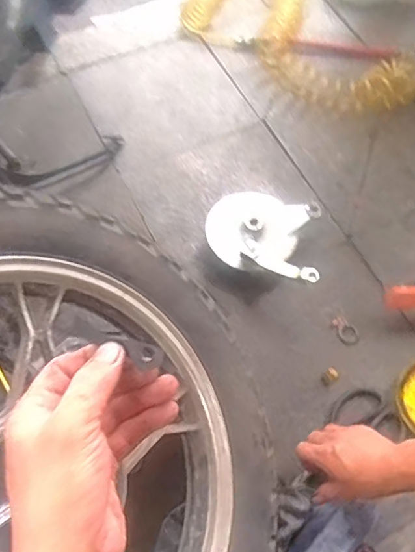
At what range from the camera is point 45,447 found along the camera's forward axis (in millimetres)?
260

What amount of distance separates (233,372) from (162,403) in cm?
30.0

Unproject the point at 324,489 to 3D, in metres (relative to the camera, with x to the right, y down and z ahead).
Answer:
(0.141, 0.256, 0.596)

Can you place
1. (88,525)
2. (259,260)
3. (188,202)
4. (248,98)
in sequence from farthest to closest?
(248,98)
(188,202)
(259,260)
(88,525)

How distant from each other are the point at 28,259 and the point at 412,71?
782 millimetres

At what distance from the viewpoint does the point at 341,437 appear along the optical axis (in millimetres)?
597

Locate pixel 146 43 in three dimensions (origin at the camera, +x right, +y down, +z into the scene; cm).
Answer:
(-12.7, -48.7, 106.8)

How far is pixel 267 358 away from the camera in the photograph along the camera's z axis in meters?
0.747

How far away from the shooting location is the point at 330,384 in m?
0.731

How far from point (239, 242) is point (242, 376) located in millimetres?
238

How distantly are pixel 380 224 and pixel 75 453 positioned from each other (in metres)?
0.734

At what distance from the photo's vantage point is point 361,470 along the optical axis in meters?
0.549

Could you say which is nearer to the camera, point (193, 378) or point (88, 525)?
point (88, 525)

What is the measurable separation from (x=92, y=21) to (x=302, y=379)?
91.5 cm

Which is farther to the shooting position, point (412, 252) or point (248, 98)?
point (248, 98)

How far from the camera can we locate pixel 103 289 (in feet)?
1.799

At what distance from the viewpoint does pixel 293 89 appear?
995 millimetres

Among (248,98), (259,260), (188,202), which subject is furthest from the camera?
(248,98)

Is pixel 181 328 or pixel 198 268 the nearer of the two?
pixel 181 328

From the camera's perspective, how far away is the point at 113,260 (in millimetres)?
549

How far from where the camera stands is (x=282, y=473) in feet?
2.143

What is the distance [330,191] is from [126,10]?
646 millimetres

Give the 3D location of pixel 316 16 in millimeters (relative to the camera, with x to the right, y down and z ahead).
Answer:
(236, -562, 1097)
